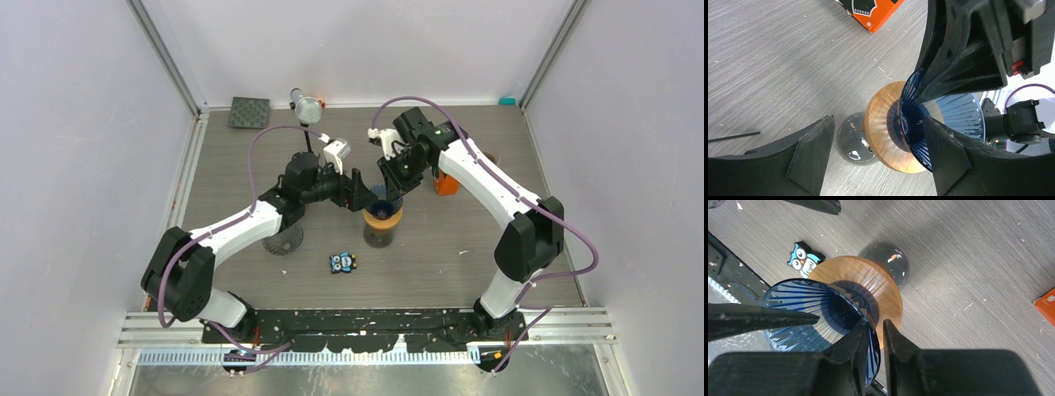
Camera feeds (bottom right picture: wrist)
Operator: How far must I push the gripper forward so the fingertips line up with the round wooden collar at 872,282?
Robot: Around 1.0 inches.
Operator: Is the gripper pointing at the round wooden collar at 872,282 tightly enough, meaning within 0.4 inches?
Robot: No.
